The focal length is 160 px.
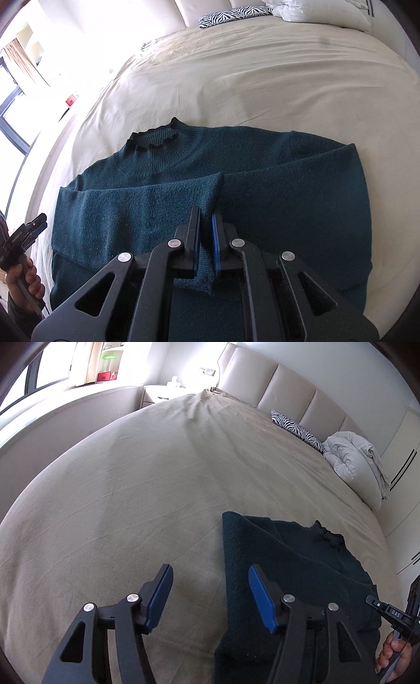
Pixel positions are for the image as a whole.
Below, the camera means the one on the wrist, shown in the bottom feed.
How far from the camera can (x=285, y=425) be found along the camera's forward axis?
1.039 meters

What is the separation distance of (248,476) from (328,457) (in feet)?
4.139

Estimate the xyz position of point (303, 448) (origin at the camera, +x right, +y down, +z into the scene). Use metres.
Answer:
(0.591, -0.464, 0.810)

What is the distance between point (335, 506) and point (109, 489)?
592 mm

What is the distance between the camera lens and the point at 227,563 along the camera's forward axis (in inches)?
6.22

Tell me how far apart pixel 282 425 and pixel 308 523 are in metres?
1.176

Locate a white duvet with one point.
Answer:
(353, 460)

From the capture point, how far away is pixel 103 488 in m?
0.164

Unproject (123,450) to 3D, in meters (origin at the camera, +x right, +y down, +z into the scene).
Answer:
(-0.138, -0.117, 0.216)

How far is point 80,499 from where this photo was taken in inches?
5.63

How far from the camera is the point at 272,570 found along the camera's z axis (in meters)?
0.169

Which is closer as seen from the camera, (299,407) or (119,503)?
(119,503)

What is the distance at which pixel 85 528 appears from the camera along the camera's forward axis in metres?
0.128

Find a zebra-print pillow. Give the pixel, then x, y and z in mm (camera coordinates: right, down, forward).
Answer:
(297, 429), at (728, -775, 1038)

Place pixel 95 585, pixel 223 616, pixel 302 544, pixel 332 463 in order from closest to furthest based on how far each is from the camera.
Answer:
pixel 95 585
pixel 223 616
pixel 302 544
pixel 332 463

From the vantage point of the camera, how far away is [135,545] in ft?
0.461

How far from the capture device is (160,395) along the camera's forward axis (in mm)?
1089

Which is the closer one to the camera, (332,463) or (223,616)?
(223,616)

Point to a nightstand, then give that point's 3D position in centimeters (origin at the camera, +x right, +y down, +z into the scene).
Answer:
(162, 393), at (-41.9, -117.3, 107.4)

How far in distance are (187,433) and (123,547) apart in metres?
0.280

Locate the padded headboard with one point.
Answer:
[262,381]

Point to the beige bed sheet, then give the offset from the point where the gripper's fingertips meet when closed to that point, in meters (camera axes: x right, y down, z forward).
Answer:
(131,486), offset (-0.096, -0.079, 0.048)
